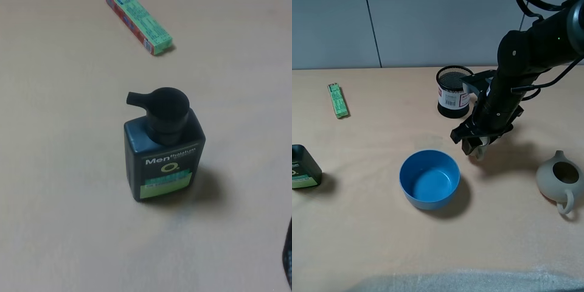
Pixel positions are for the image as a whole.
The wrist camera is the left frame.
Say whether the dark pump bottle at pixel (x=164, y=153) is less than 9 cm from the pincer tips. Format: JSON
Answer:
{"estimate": false}
